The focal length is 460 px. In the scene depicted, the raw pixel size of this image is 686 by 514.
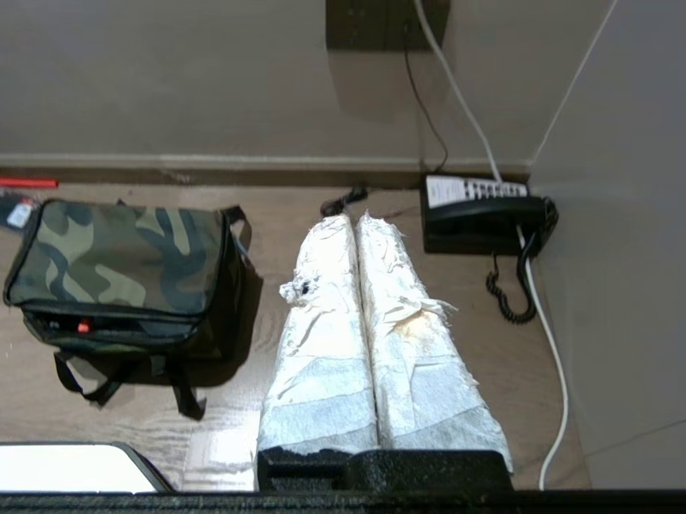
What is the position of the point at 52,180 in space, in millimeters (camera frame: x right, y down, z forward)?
(-639, -169, 964)

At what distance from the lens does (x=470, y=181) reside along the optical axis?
3.103 ft

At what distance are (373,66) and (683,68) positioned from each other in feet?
1.335

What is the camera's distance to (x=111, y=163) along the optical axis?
93.1 cm

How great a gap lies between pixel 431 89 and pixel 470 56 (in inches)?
3.15

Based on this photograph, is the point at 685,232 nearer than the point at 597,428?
Yes

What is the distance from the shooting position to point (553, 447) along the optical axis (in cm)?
72.6

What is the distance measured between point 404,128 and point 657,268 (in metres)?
0.471

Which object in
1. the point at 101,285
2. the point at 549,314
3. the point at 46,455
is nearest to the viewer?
the point at 46,455

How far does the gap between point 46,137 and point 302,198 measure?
52.8 centimetres

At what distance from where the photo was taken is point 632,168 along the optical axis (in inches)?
24.43

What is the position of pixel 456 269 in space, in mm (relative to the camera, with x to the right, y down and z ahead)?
(215, 25, 896)

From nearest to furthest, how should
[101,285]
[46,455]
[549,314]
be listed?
1. [46,455]
2. [101,285]
3. [549,314]

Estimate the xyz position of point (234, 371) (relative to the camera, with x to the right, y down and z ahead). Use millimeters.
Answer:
(-188, 197, 774)

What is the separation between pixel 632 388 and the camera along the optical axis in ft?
2.007

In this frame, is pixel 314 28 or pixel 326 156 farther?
pixel 326 156

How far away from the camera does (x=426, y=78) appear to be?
30.24 inches

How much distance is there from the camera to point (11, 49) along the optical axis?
2.318 ft

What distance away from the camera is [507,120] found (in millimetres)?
851

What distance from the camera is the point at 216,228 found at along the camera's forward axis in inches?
27.57

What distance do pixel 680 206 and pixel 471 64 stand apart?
1.227ft

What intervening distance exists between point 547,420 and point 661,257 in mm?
325

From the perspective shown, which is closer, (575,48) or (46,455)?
(46,455)
